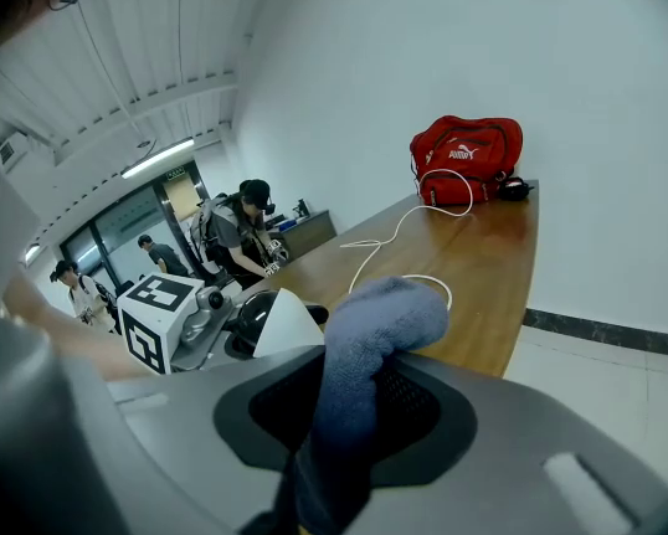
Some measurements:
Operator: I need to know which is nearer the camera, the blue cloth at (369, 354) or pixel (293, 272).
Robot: blue cloth at (369, 354)
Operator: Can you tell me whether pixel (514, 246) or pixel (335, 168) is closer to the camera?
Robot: pixel (514, 246)
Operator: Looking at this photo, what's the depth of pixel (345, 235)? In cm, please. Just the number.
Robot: 67.3
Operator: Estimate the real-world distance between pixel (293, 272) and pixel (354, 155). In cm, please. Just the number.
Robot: 98.7
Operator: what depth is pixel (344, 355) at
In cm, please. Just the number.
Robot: 8.4
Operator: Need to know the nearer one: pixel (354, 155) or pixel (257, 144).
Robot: pixel (354, 155)
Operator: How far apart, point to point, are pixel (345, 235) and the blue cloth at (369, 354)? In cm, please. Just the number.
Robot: 61.2
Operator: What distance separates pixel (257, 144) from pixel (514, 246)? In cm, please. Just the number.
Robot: 295.5
